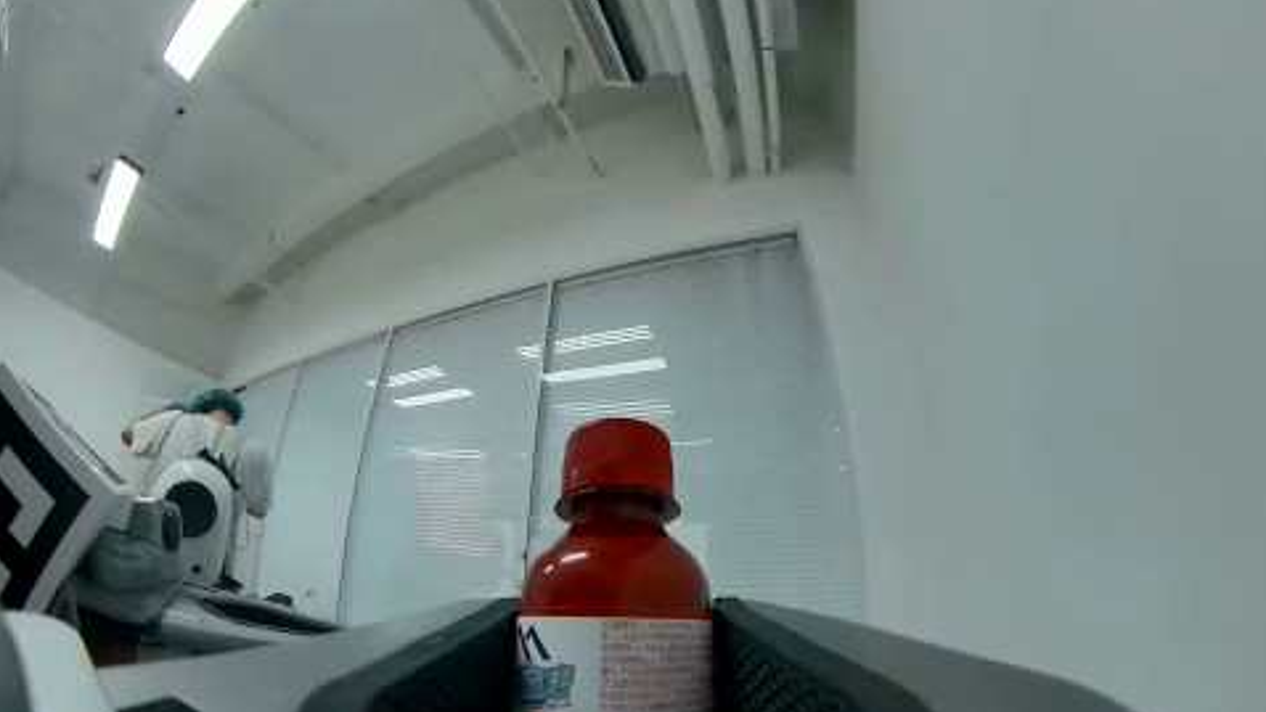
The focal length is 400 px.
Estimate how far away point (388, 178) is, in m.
2.26
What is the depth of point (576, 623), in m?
0.09
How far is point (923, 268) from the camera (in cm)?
96.1
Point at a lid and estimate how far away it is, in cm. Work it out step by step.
Location: (613, 453)
Edges: (565, 469), (671, 469)
Span in the image = 671 - 565 = 106 px
True span ≈ 2.8 cm
Distance = focal length * true span / span in the image = 400 * 2.8 / 106 = 10.6 cm
